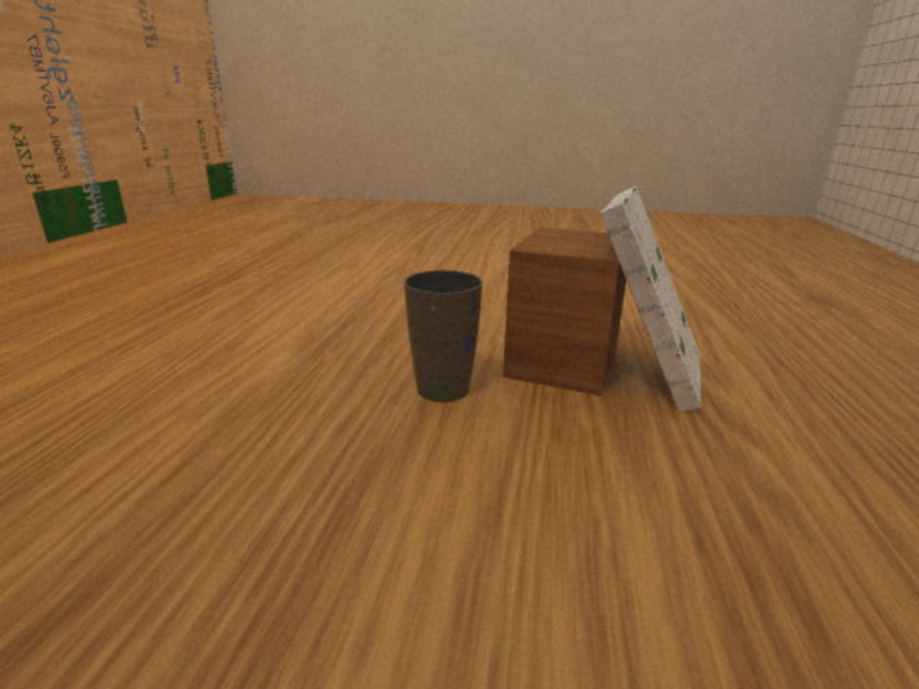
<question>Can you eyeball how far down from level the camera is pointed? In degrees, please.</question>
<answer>24°.</answer>
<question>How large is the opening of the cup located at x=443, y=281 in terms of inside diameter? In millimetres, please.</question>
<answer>46 millimetres.</answer>
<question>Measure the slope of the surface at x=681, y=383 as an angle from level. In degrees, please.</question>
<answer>89°.</answer>
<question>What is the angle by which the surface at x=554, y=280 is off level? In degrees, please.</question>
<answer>90°.</answer>
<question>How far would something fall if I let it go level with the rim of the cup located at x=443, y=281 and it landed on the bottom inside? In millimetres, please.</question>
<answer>70 millimetres.</answer>
